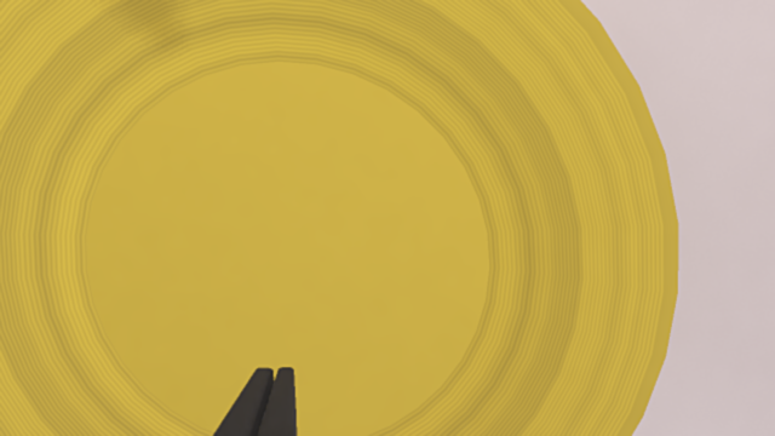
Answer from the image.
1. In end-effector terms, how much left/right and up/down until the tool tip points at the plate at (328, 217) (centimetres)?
right 0.4cm, up 1.4cm
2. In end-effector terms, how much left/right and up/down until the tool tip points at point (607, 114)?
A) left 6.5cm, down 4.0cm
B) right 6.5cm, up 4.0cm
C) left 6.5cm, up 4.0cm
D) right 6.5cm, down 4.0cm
B
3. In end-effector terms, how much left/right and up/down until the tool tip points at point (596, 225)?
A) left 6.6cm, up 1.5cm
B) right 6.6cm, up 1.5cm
B
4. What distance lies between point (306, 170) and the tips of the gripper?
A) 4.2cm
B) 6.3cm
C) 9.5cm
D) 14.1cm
B
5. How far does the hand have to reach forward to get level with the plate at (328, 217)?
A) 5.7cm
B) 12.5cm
A
